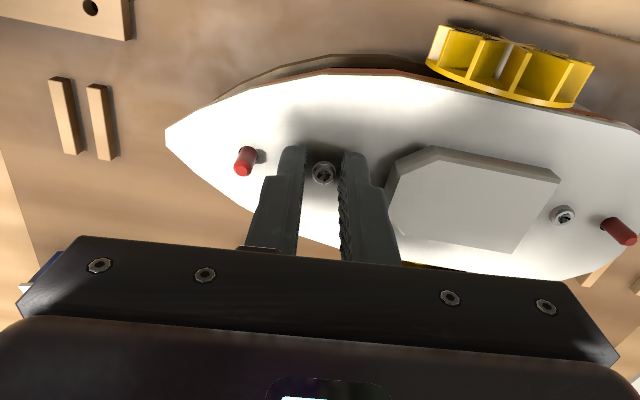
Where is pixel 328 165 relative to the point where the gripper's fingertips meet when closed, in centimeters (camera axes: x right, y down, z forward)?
(0.3, -0.1, -0.4)

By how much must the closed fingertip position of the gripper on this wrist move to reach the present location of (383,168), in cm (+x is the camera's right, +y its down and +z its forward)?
(2.9, 0.0, 0.2)

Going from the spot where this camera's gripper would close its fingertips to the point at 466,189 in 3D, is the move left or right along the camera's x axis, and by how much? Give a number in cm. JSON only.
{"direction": "right", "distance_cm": 6.4}

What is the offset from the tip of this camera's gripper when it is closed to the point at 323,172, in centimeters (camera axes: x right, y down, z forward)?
(0.0, 0.2, 0.1)

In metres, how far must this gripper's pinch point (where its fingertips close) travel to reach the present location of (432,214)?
0.056

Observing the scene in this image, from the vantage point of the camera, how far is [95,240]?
75 mm

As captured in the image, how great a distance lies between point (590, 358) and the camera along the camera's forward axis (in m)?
0.066

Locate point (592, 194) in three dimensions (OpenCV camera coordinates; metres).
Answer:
(0.133, -0.003, 0.171)

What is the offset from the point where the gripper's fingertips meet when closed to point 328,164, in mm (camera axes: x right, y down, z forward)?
(3, -1, -3)

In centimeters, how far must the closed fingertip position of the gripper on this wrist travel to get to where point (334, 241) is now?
4.6

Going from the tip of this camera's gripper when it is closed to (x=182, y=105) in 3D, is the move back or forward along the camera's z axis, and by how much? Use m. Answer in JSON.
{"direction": "forward", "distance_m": 0.039}

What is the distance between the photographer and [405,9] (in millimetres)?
174

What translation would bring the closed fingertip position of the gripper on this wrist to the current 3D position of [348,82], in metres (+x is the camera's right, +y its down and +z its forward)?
(0.010, -0.033, -0.020)

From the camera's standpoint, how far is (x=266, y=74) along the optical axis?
18.4cm

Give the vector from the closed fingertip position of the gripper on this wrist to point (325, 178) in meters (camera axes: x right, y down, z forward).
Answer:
(0.001, 0.005, 0.002)

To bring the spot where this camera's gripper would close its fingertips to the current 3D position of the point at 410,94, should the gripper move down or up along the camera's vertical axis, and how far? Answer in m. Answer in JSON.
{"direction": "up", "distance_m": 0.029}

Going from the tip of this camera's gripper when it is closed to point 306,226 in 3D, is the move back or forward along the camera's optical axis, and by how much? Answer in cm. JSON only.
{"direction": "forward", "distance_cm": 2.2}
